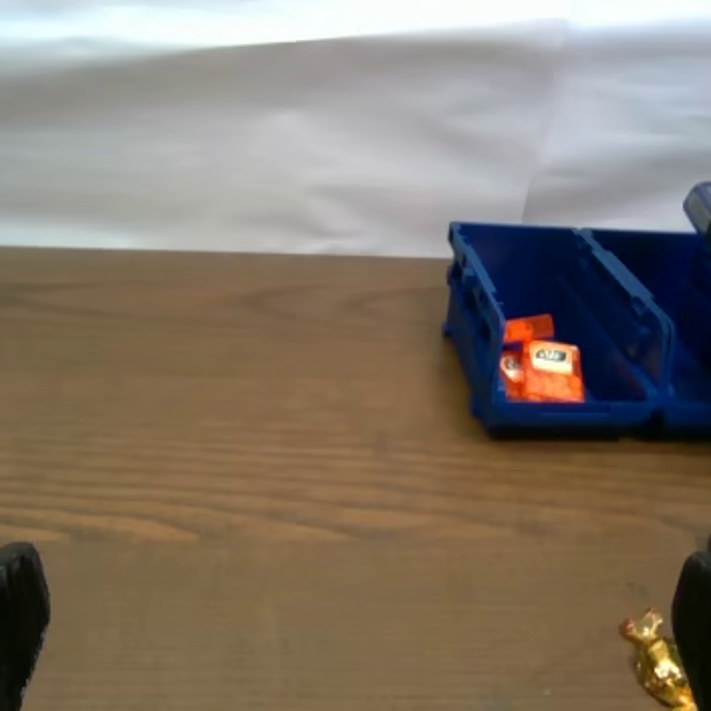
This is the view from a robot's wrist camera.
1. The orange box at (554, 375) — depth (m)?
I'd say 0.406 m.
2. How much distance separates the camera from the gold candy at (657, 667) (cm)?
The depth is 26.9 cm.
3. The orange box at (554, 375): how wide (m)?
Roughly 0.035 m.
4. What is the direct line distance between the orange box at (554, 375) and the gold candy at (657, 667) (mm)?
179 mm
